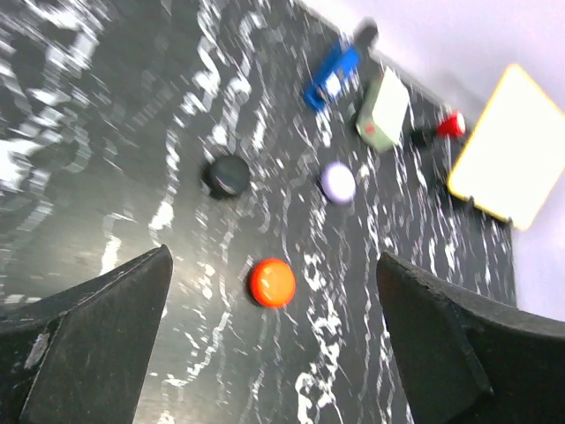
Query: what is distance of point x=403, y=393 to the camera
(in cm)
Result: About 46 centimetres
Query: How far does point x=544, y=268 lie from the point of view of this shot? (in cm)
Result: About 70 centimetres
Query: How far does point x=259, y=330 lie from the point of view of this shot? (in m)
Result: About 0.36 metres
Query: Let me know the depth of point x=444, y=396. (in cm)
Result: About 9 centimetres
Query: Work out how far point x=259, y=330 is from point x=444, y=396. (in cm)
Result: About 28 centimetres
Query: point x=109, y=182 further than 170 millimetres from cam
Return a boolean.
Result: True
